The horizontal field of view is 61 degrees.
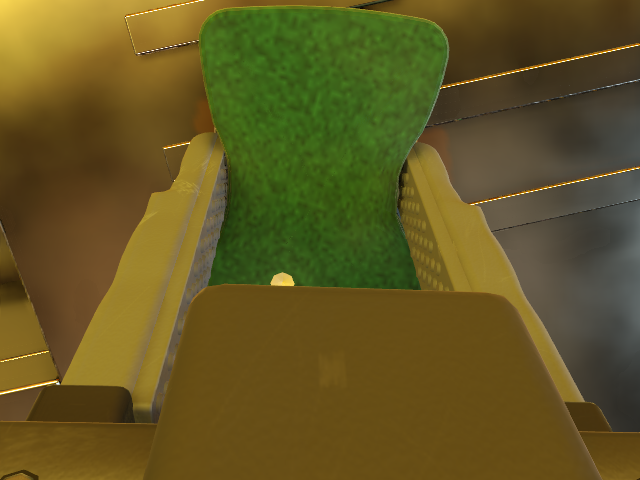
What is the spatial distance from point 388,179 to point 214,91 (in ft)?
0.171

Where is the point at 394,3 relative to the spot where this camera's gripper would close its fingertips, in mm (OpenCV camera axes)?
(25, -49, 0)

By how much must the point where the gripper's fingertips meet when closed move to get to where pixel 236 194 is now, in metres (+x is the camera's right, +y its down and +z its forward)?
(-0.021, 0.011, -0.017)

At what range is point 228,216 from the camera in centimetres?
15.2

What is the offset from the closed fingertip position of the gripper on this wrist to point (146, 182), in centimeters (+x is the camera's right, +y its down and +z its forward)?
(-5.5, 0.5, 1.1)

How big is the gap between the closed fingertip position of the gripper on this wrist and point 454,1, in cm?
6.6

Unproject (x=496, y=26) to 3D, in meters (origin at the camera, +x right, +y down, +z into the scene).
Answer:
(0.055, -0.067, 0.171)

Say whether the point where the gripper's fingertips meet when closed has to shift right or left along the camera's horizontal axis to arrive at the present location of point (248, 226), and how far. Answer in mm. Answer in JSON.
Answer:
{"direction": "left", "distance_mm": 18}

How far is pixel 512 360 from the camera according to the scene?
0.045 meters

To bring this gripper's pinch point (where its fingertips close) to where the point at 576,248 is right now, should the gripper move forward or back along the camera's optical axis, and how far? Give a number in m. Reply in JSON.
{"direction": "forward", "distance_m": 0.026}

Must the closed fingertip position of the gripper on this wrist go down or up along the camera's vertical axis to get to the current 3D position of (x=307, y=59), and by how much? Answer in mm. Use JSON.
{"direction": "up", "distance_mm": 23}

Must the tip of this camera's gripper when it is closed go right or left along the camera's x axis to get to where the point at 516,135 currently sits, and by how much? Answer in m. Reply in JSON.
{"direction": "right", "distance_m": 0.067}

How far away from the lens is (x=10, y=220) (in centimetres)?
17.9

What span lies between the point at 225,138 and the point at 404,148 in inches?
1.92

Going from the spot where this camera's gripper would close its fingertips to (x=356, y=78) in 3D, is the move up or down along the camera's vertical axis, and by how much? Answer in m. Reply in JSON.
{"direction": "up", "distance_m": 0.018}

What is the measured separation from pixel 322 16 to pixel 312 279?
0.070m

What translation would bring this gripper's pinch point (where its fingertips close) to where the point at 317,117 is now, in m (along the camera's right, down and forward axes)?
(0.001, -0.009, -0.023)

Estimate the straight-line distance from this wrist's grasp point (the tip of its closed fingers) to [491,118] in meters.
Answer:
0.062

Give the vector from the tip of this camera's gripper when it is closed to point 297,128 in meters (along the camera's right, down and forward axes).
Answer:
(-0.004, -0.006, -0.023)

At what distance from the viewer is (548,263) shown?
0.637 ft
